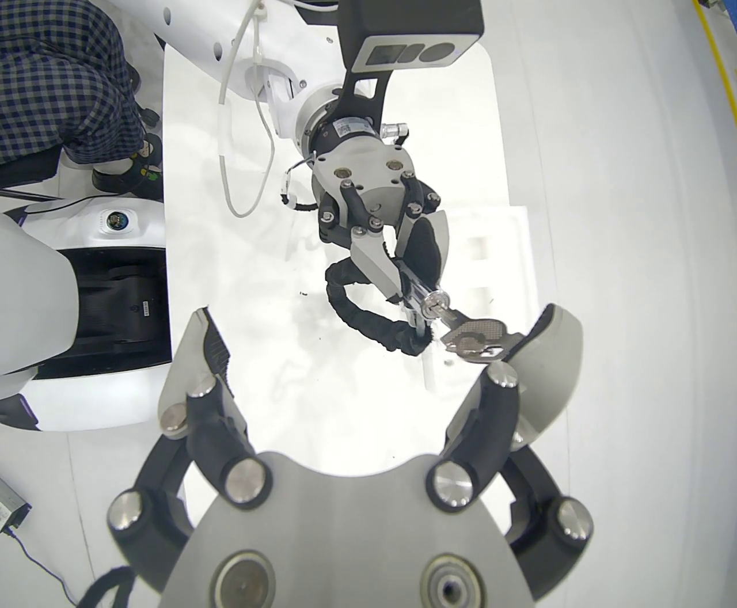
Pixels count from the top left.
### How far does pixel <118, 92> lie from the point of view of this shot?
Approximately 569 millimeters.

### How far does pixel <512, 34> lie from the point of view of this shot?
Approximately 1250 millimeters.

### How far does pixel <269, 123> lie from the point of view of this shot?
Approximately 453 millimeters.

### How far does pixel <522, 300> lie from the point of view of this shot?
Approximately 471 millimeters.

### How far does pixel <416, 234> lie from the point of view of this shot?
Approximately 173 millimeters.

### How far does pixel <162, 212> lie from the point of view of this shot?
Approximately 653 millimeters.

